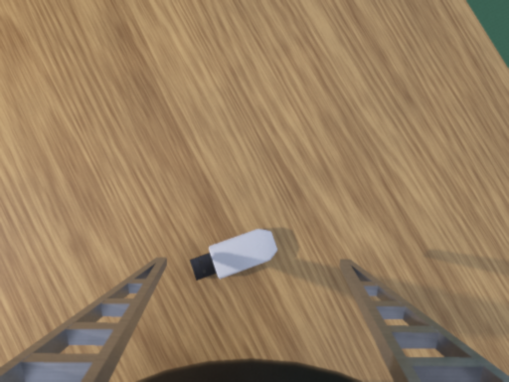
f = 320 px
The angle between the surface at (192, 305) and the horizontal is 0°.
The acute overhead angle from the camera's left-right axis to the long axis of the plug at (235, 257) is 20°.
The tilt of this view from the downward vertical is 10°.
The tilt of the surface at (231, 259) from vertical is 90°.
